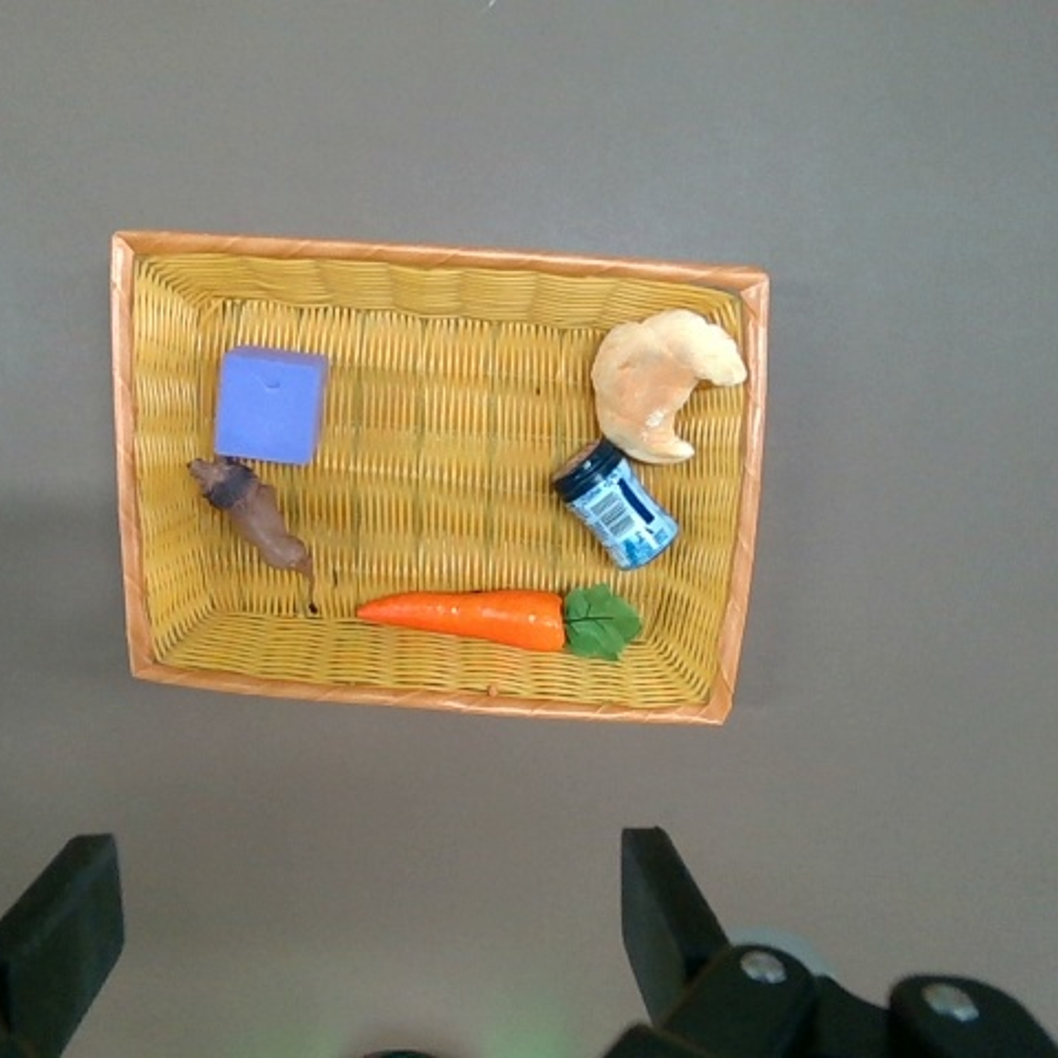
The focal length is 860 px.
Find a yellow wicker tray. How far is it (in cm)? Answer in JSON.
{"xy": [457, 351], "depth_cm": 56.4}
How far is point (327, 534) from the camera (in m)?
0.59
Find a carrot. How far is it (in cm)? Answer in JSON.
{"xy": [589, 622], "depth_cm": 56.9}
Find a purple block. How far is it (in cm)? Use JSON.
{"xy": [272, 386], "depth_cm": 51.8}
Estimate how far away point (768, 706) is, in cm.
60.3
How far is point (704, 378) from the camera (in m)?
0.51
